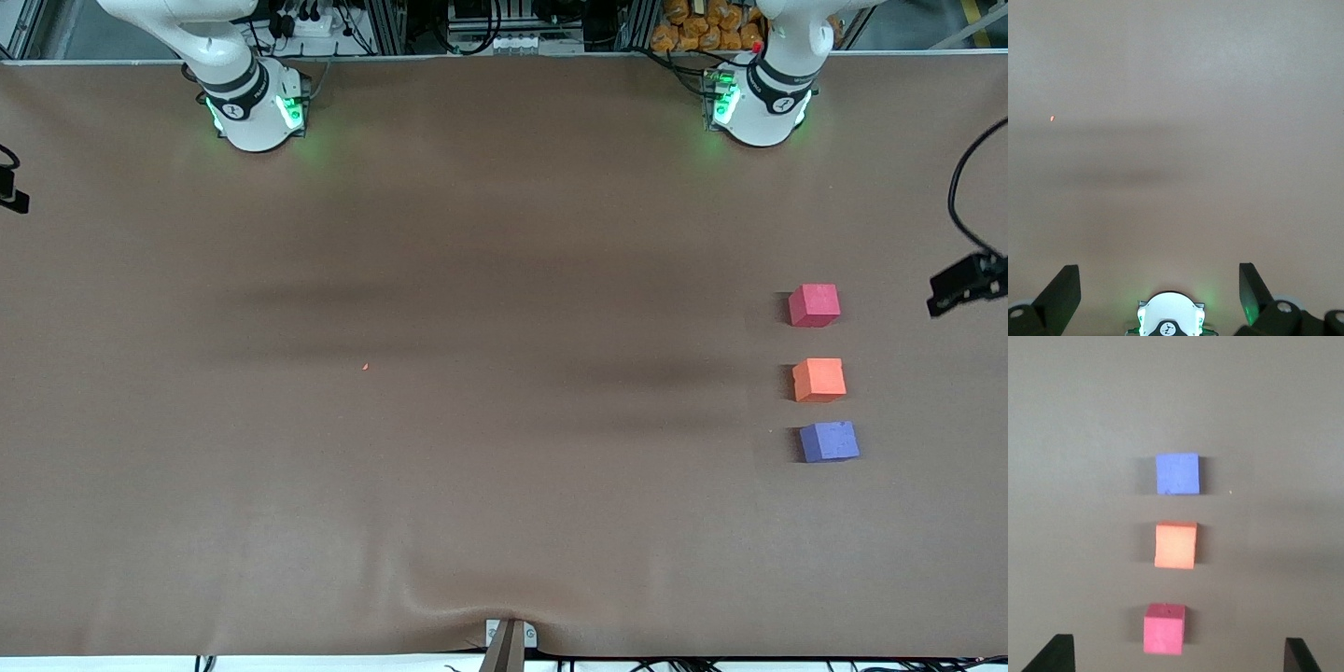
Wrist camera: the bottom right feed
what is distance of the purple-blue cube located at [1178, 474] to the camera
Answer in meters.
0.525 m
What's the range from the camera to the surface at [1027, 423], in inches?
23.6 in
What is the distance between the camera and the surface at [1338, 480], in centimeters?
56.2 cm
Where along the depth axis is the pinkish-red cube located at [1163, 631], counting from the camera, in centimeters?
54.5 cm
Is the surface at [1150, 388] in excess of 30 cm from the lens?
Yes
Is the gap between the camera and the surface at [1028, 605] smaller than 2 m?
Yes
